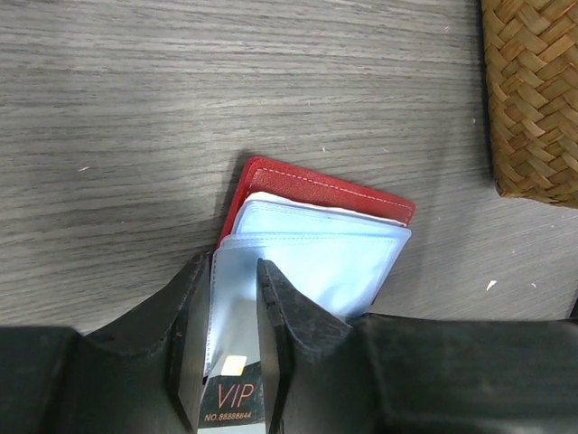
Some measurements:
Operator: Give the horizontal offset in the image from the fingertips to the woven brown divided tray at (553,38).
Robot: Right by 12.6 cm.
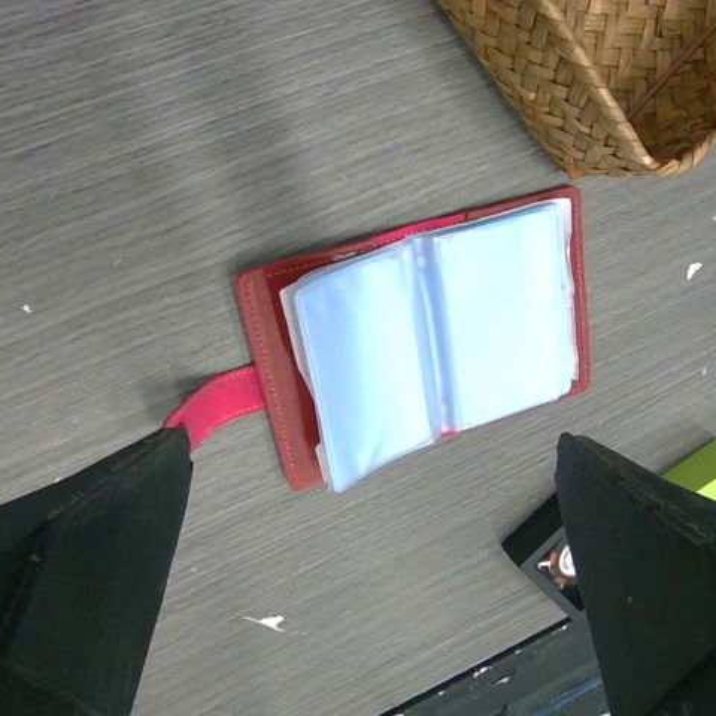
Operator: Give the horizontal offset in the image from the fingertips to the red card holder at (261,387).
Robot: Left by 4.7 cm.
